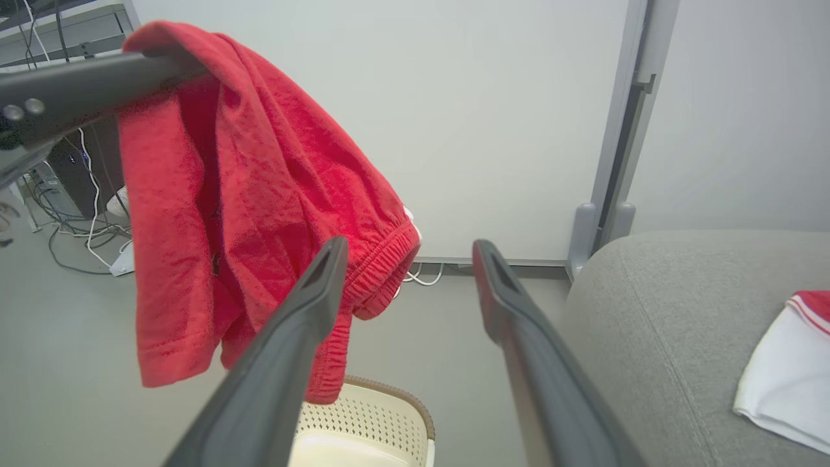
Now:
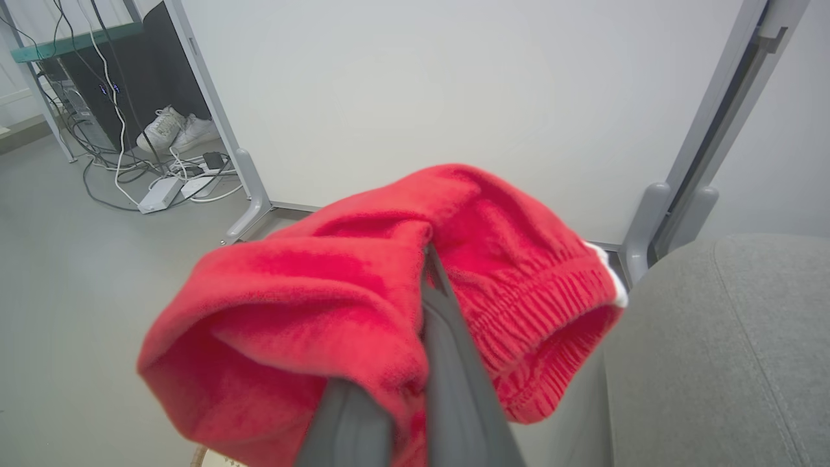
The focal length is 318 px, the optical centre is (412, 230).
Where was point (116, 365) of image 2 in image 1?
[94, 427]
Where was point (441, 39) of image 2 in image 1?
[392, 102]
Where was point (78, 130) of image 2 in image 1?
[44, 199]
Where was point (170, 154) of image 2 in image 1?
hidden
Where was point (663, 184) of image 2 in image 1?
[588, 204]
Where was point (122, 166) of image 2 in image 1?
[93, 231]
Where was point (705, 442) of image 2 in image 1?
[622, 392]
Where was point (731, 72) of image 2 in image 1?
[622, 110]
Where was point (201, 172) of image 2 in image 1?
hidden
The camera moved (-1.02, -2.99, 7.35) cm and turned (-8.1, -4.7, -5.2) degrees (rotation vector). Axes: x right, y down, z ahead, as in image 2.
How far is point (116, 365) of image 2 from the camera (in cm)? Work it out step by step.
In image 1: (94, 427)
Lens distortion: too large to triangulate
Depth by eye ~ 63.4 cm
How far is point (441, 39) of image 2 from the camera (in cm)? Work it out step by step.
In image 1: (392, 102)
Lens distortion: small
Corrected for the turn = (392, 102) rotated by (8.1, 4.7, 5.2) degrees = (432, 46)
Disparity in x = 432 - 441 = -9 px, too small to triangulate
Depth by eye ~ 53.5 cm
